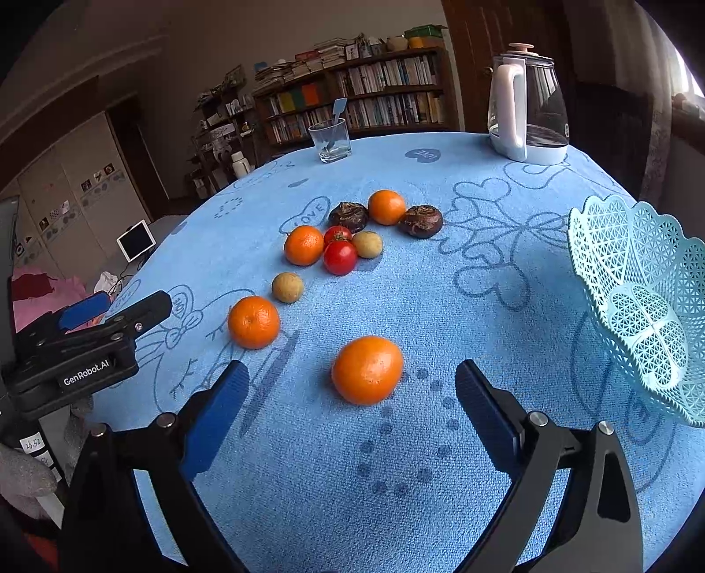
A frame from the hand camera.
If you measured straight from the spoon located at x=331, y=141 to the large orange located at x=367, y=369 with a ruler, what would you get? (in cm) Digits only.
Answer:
45.3
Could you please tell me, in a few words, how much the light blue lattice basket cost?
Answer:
Sorry, the photo can't show that.
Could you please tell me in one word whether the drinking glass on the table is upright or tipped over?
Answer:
Upright
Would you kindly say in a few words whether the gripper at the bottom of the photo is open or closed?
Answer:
It is open.
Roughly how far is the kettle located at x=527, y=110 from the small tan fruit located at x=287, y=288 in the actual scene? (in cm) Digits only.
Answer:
41.8
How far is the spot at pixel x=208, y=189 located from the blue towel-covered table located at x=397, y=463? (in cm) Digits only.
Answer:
347.2
